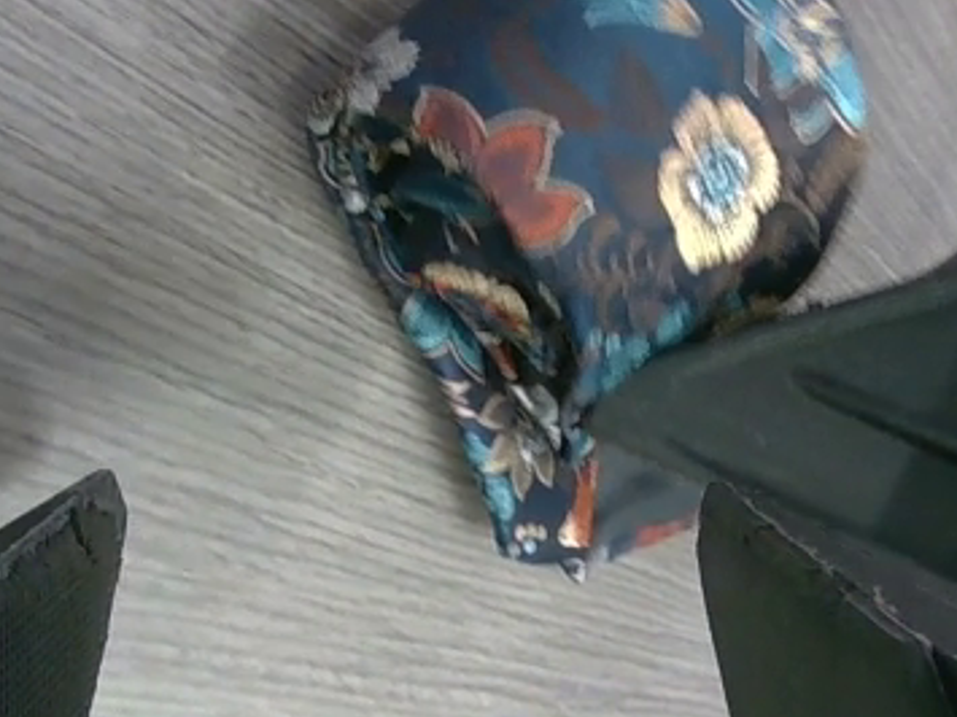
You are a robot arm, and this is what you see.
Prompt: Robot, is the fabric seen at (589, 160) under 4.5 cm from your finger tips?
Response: nope

